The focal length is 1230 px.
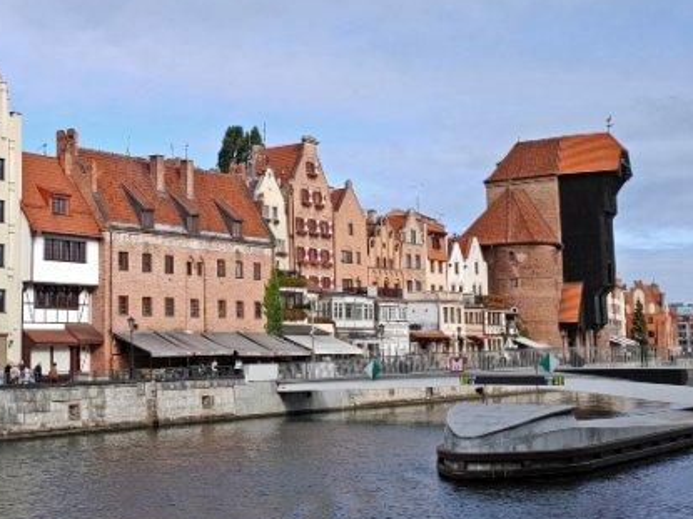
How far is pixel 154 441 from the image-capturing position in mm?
68861

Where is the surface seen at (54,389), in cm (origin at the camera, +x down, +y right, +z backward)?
(752, -1682, -6998)

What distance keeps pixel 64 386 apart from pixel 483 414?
24.2m

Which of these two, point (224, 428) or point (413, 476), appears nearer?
point (413, 476)

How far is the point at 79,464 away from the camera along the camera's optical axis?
56385 mm

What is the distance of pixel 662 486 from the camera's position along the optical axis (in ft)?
184

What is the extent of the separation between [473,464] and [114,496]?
56.3ft

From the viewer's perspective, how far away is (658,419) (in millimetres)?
79873

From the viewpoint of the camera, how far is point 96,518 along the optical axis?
139ft

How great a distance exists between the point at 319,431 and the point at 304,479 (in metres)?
23.9

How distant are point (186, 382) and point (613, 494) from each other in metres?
34.3

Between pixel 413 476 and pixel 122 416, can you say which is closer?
pixel 413 476

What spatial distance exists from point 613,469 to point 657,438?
9697mm

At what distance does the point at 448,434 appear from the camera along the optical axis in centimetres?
6007

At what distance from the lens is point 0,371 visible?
75059 mm

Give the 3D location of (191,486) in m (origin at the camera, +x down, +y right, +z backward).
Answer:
(9.27, -6.39, -50.60)

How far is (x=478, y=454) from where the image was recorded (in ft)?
185

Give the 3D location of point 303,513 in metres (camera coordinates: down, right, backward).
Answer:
(9.15, -1.63, -45.26)

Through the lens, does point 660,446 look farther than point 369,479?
Yes

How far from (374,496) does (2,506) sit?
14.8 meters

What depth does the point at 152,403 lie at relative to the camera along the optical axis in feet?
255
